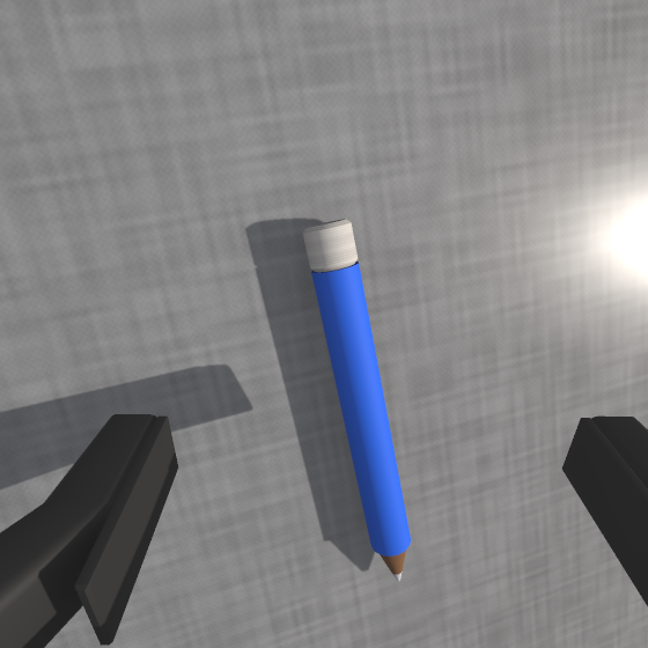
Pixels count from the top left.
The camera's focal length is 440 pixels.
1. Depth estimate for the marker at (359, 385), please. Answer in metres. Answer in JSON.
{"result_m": 0.110}
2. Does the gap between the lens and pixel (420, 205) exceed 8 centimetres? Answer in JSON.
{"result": true}
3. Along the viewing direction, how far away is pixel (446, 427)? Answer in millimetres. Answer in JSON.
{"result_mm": 133}
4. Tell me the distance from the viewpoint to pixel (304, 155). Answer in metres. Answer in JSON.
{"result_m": 0.106}
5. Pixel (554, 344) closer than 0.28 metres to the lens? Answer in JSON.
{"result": true}
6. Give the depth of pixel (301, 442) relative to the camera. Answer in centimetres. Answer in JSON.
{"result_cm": 12.2}
